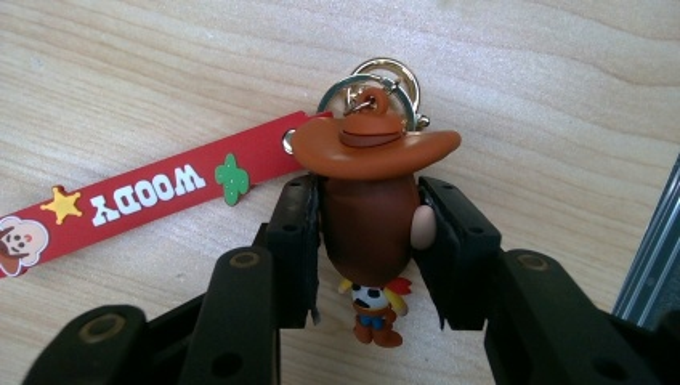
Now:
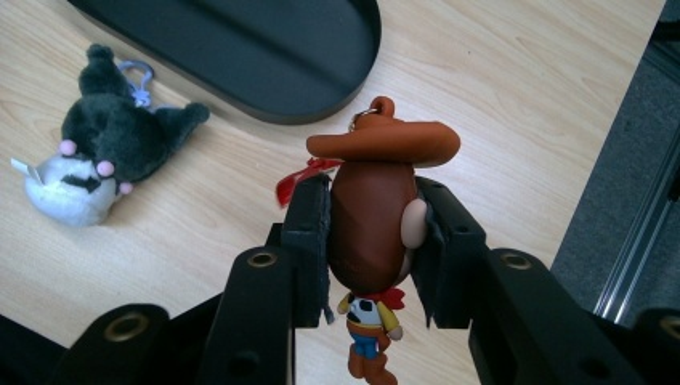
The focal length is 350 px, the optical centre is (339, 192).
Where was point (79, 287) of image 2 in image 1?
out of view
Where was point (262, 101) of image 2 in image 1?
out of view
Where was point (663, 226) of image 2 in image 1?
out of view
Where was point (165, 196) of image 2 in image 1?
out of view
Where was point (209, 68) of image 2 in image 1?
out of view
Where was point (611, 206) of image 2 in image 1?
out of view
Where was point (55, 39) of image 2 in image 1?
out of view
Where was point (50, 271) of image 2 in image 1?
out of view
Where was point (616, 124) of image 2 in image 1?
out of view
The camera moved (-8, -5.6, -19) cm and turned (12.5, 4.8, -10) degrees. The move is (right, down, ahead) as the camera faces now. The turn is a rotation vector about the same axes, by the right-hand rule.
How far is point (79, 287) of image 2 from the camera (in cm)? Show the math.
Same point in image 1: out of view, so can't triangulate
Depth ≈ 27.3 cm
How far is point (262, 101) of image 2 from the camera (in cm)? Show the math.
Same point in image 1: out of view, so can't triangulate
Depth ≈ 30.0 cm
